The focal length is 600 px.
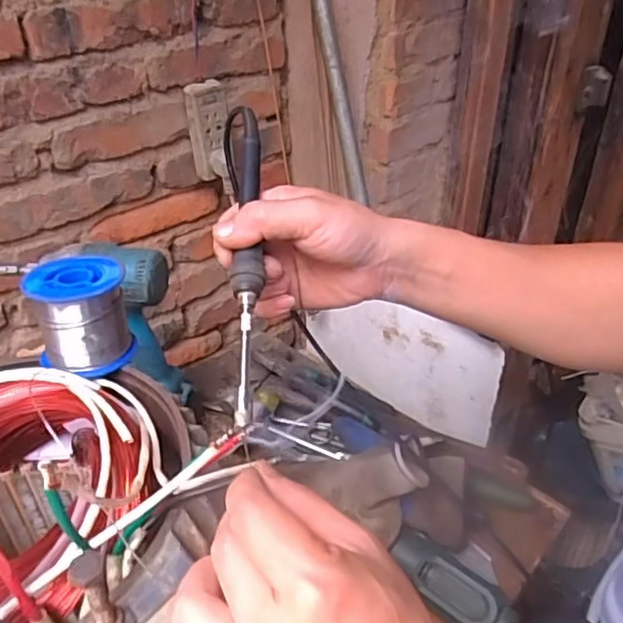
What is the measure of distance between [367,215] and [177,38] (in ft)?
1.815

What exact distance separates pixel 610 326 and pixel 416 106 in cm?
59.5

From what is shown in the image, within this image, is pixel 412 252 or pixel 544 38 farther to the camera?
pixel 544 38

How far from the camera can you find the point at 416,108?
90.5cm

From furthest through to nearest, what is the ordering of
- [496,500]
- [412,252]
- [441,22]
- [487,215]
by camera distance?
[487,215] → [441,22] → [496,500] → [412,252]

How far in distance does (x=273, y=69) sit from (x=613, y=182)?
55.9 cm

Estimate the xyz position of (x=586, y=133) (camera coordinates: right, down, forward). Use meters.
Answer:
(0.435, -0.281, 0.938)

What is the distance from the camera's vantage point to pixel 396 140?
90.1 cm

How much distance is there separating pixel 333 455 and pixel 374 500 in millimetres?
120

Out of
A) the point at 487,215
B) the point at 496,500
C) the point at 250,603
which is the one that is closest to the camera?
the point at 250,603

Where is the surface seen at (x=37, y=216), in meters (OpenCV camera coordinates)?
(-0.349, -0.121, 0.760)

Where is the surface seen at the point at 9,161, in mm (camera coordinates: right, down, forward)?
(-361, -179, 712)

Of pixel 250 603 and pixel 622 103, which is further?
pixel 622 103

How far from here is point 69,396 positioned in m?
0.370

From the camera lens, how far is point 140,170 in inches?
32.80

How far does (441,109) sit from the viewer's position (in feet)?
3.133

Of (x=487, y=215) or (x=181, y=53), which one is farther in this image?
(x=487, y=215)

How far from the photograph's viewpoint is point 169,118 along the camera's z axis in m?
0.829

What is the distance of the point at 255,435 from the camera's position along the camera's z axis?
1.035 feet

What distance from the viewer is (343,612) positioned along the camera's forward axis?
0.733 feet

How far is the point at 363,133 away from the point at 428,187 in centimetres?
18.3

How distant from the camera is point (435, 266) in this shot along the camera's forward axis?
40.2 cm

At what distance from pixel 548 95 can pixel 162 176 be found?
60.3 cm
